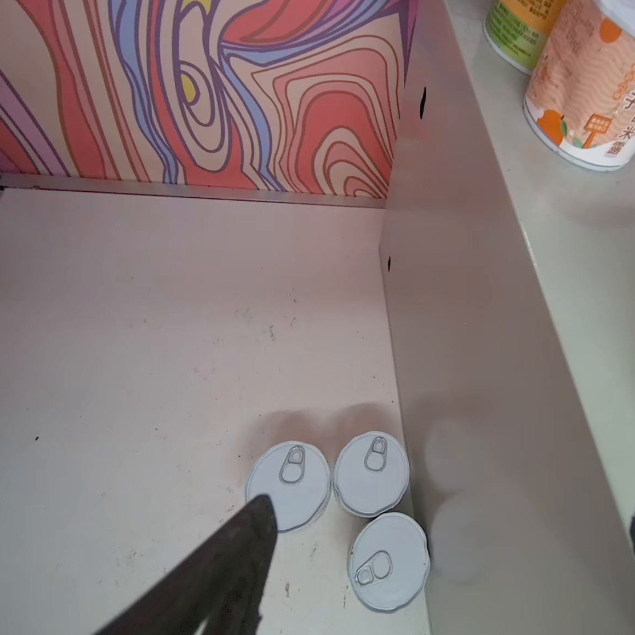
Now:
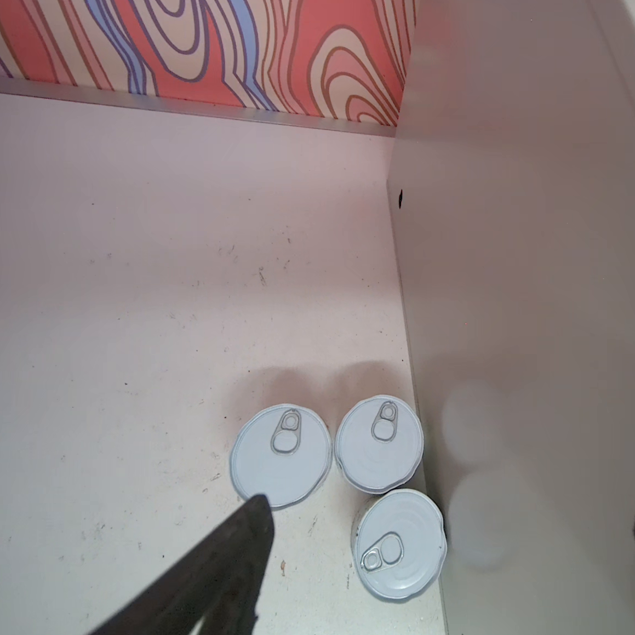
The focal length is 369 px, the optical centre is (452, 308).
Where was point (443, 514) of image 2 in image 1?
[426, 534]
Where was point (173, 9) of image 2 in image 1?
[205, 121]
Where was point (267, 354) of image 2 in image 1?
[275, 400]
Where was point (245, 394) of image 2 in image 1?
[256, 435]
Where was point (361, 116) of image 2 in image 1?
[356, 192]
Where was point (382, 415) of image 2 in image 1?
[374, 449]
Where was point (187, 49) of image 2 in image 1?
[213, 148]
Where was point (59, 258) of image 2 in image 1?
[104, 324]
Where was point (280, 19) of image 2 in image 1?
[290, 123]
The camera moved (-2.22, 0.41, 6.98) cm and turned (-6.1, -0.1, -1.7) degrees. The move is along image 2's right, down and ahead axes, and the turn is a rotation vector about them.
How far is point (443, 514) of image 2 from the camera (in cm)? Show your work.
Same point in image 1: (426, 534)
Lens distortion: small, but non-square pixels can throw off triangulation
Estimated depth: about 31.1 cm
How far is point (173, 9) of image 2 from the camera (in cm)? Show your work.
Same point in image 1: (205, 121)
Lens distortion: small, but non-square pixels can throw off triangulation
Estimated depth: about 39.1 cm
